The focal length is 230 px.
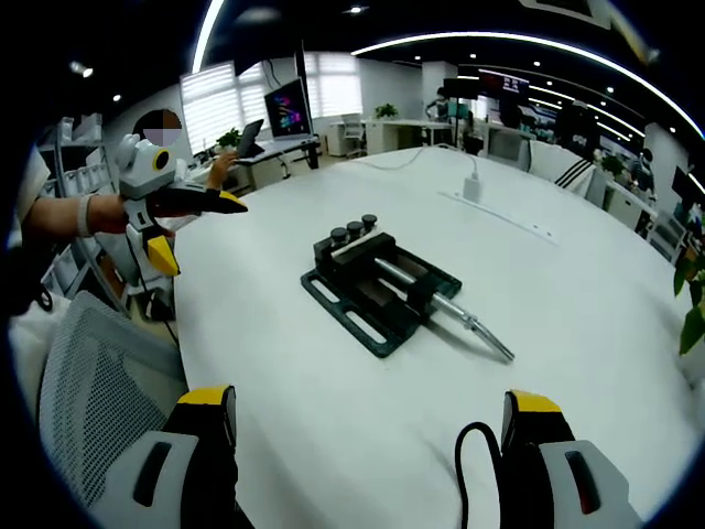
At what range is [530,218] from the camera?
41.0 centimetres

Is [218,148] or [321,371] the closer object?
[321,371]

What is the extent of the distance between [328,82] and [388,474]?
523.8cm

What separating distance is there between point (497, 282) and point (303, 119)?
809mm

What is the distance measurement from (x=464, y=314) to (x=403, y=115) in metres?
5.851

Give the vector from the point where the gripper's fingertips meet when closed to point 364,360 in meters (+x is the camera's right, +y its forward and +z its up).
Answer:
(-0.004, 0.079, -0.012)

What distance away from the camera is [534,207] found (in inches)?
18.12

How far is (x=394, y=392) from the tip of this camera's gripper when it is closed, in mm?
66

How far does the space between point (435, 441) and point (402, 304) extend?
5.05 inches

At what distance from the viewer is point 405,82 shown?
3.993m

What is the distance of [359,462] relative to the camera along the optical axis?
13.5 centimetres

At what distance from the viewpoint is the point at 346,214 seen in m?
0.436

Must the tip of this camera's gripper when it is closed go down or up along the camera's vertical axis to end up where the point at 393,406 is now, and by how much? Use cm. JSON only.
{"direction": "down", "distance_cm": 4.1}

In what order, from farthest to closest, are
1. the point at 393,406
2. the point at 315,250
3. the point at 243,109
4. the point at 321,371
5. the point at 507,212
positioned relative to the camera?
the point at 243,109 → the point at 507,212 → the point at 315,250 → the point at 321,371 → the point at 393,406

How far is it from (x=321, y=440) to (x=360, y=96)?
5409 mm

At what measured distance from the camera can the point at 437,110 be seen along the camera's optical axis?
3.483m

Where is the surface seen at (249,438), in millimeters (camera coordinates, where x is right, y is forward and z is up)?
(-96, 146, -133)

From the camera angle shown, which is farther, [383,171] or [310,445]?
[383,171]

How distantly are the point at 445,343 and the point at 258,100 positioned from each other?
4.713 m

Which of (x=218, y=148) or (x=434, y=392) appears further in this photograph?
(x=218, y=148)

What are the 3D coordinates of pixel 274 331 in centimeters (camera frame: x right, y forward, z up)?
(-9.6, 23.5, -5.5)

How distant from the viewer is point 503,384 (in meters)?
0.169

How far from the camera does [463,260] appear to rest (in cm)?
30.7

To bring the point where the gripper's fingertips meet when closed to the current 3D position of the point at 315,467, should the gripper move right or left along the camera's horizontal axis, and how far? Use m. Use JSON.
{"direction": "left", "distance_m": 0.040}

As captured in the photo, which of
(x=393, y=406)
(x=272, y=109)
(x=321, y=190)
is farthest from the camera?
(x=272, y=109)

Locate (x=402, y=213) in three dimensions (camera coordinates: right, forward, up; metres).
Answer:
(0.074, 0.428, 0.128)

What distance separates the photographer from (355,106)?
388.2cm
